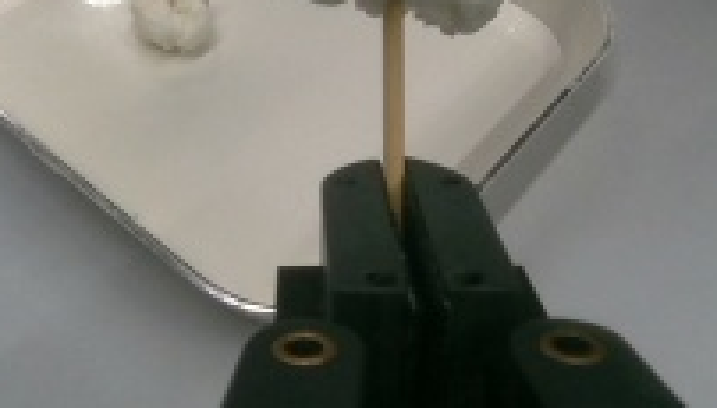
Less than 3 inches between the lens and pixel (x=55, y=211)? No.
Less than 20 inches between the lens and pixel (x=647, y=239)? Yes.
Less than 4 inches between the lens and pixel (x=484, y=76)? No.
